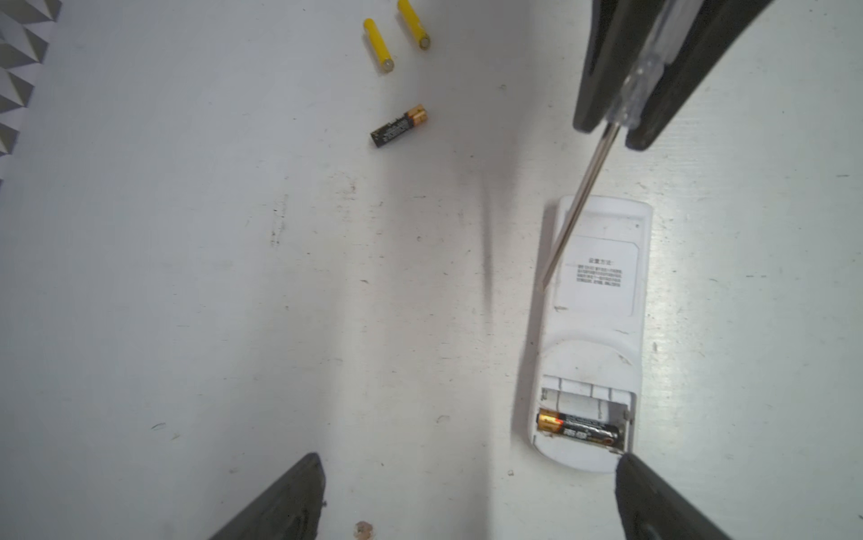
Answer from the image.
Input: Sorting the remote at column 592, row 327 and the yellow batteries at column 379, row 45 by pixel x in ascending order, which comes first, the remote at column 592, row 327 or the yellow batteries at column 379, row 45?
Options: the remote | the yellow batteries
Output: the yellow batteries
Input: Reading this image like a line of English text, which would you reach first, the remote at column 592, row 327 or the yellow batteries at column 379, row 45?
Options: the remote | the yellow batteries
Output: the yellow batteries
